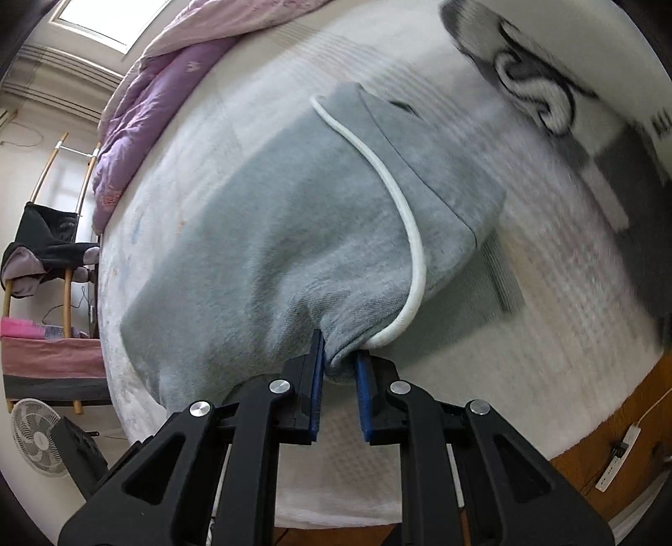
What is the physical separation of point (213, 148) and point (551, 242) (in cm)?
45.8

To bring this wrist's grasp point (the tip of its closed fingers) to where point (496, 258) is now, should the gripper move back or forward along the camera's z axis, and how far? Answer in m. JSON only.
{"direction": "forward", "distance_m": 0.030}

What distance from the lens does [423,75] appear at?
202 mm

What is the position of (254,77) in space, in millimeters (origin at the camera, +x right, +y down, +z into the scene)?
(-150, -359, 355)

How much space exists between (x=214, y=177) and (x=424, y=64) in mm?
323

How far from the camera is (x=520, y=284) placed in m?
0.149

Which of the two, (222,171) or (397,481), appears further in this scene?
(222,171)

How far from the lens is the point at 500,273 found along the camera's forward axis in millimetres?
157

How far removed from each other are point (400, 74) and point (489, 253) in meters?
0.214

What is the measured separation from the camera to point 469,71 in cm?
17.3

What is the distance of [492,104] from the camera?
164 millimetres

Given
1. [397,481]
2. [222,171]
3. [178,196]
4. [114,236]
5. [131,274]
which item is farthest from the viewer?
[114,236]

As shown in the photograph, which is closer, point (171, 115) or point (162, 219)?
point (162, 219)

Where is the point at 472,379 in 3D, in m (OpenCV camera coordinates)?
(0.099, 0.076, 0.158)

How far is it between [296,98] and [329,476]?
44.3cm

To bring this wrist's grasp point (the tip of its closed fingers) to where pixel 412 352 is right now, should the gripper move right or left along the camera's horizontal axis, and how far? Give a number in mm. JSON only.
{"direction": "right", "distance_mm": 56}

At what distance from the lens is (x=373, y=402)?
0.078 metres

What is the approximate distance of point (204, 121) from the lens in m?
0.406

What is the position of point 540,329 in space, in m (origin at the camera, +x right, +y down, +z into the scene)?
(0.145, 0.040, 0.138)

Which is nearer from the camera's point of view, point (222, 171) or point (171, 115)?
point (222, 171)

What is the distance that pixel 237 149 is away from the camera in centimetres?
32.3

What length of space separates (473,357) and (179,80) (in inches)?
32.52

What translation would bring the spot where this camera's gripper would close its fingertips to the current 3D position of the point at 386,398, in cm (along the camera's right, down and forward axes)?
(1.6, 0.6, -5.0)

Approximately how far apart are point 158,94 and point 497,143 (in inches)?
32.02

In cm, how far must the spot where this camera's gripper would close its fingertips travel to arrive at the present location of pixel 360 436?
12.2

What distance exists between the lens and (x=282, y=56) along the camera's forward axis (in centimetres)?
33.1

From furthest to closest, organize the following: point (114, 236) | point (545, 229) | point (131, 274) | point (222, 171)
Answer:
point (114, 236) → point (131, 274) → point (222, 171) → point (545, 229)
